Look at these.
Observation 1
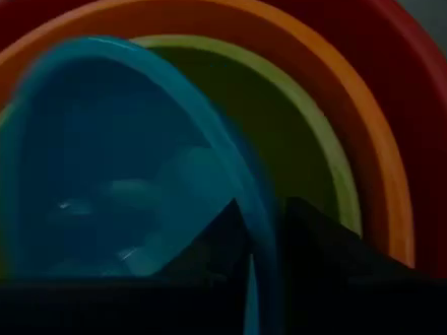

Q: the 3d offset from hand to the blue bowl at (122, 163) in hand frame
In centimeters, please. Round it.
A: left by 6 centimetres, up by 0 centimetres, forward by 3 centimetres
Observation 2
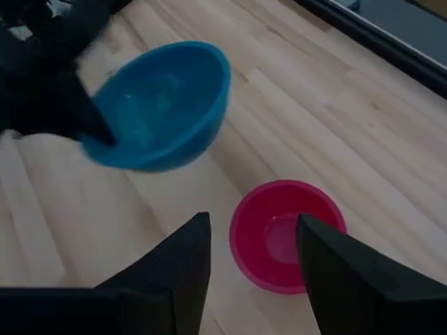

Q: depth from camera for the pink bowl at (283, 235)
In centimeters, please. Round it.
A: about 35 centimetres
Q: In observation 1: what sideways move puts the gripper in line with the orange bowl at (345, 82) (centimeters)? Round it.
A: right by 3 centimetres
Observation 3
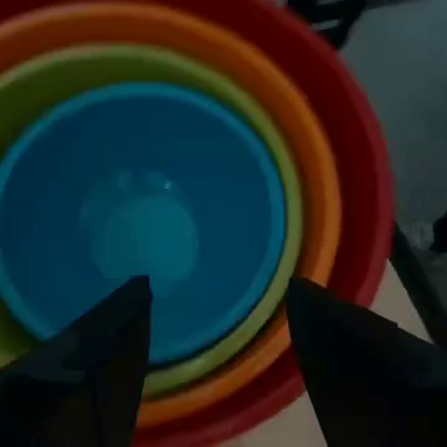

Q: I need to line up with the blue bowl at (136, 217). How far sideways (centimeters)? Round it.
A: left by 4 centimetres
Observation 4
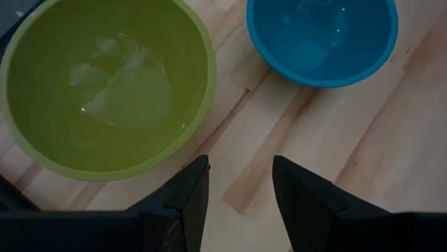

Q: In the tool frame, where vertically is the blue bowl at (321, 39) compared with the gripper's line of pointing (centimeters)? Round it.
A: up by 6 centimetres
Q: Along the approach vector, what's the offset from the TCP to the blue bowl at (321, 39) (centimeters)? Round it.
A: about 21 centimetres
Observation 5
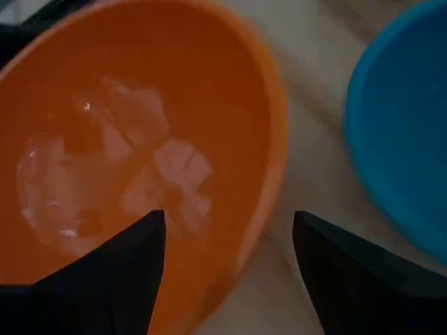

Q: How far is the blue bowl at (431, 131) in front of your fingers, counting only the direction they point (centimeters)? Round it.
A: about 8 centimetres
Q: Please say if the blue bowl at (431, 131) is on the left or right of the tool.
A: right
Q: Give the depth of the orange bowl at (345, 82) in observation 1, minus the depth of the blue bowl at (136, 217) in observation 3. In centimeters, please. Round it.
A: -13 centimetres
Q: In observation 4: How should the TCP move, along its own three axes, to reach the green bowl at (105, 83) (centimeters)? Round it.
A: left by 15 centimetres, up by 1 centimetre, forward by 17 centimetres
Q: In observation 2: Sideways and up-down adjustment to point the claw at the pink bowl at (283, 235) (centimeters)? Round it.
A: right by 6 centimetres, down by 13 centimetres
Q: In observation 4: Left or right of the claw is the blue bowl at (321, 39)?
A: right
